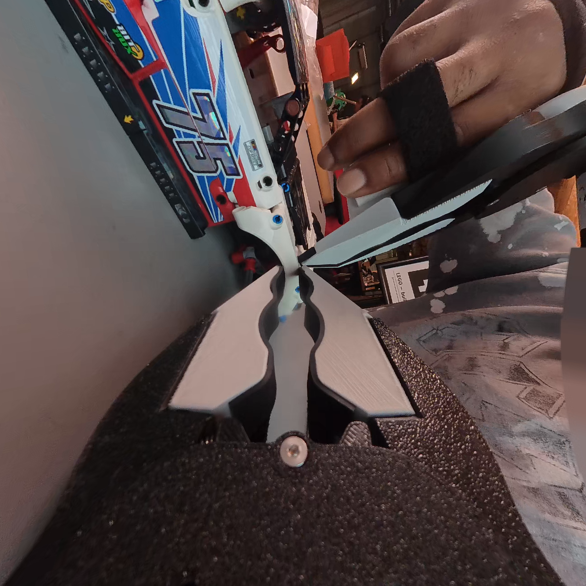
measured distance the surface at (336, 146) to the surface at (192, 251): 9.7 centimetres.
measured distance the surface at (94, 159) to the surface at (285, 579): 12.4 centimetres.
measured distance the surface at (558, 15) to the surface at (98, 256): 21.3 centimetres.
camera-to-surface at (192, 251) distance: 13.0 centimetres.
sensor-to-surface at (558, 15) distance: 10.7 centimetres.
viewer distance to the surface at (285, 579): 3.7 centimetres.
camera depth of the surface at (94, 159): 8.7 centimetres.
